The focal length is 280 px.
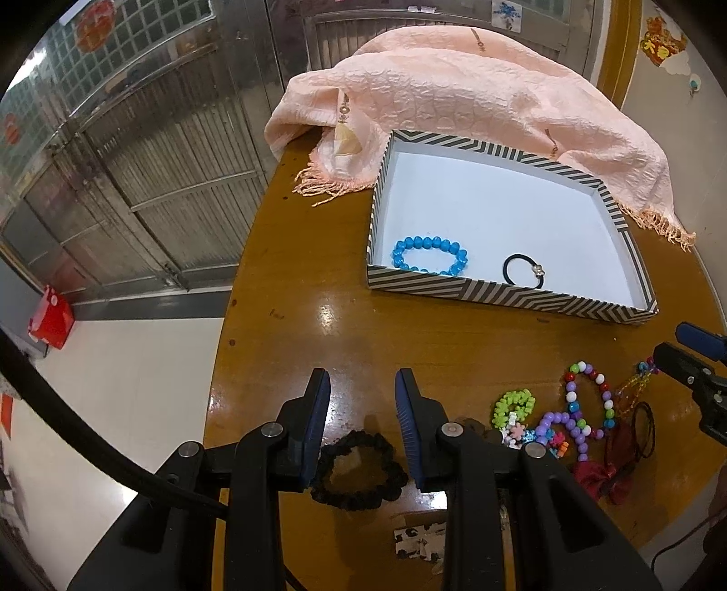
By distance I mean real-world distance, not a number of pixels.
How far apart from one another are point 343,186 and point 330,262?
11.3cm

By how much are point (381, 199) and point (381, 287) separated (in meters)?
0.104

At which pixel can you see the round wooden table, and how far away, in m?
(282, 318), 0.239 m

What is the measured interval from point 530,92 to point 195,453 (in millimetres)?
560

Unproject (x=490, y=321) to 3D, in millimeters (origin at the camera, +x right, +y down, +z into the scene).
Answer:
(110, 14, 226)

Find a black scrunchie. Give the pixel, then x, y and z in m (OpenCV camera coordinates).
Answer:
(359, 473), at (-0.004, 0.121, 0.175)

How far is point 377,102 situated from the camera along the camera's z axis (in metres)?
0.313

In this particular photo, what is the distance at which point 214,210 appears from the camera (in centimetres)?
85.2

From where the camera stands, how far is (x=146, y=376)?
41.36 inches

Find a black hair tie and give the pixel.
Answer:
(523,271)

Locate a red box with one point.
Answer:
[50, 318]

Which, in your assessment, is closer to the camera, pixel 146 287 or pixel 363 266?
pixel 363 266

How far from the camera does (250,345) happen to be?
228mm

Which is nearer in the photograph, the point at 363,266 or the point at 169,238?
the point at 363,266

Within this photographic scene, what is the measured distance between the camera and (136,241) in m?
0.923

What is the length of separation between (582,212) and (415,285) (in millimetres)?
293

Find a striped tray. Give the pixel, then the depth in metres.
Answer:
(500, 296), 0.212 metres

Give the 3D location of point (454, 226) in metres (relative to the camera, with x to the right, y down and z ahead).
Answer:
(0.094, -0.082, 0.272)

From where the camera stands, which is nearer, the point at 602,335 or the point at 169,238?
the point at 602,335

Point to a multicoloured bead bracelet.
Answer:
[586, 400]

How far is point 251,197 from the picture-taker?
2.698 ft

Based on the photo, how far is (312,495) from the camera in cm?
15.8

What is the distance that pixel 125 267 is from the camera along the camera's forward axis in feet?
3.517
